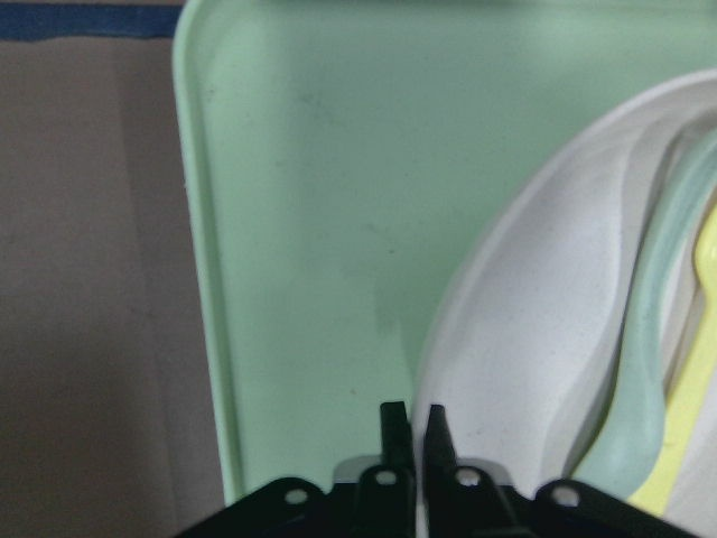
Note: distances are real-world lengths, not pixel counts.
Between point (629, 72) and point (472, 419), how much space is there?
0.147m

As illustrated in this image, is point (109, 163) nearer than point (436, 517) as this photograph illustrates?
No

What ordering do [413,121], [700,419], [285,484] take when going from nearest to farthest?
[285,484]
[413,121]
[700,419]

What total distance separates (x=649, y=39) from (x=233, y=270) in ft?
0.595

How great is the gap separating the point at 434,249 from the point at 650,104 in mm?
83

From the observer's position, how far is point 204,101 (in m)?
0.164

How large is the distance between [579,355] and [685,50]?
0.430 feet

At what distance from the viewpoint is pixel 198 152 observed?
163mm

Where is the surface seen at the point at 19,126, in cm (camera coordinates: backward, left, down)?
(-15.2, 10.1, -4.3)

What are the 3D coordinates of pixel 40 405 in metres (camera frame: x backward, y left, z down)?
(-0.166, 0.103, 0.043)

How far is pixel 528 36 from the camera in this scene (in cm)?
19.0

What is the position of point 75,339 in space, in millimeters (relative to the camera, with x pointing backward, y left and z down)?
(-165, 91, 22)

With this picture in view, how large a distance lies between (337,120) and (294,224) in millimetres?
38

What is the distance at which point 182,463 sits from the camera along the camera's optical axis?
182mm

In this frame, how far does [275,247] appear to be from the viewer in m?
0.178

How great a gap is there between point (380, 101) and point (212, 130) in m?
0.057

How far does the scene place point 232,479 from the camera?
0.611 feet

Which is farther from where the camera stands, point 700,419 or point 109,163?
point 700,419

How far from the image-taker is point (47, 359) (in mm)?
164

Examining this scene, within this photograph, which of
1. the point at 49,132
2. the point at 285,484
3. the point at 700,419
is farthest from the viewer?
the point at 700,419

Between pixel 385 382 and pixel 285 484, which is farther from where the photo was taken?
pixel 385 382

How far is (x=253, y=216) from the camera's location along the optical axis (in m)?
0.174

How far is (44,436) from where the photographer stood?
0.167 m
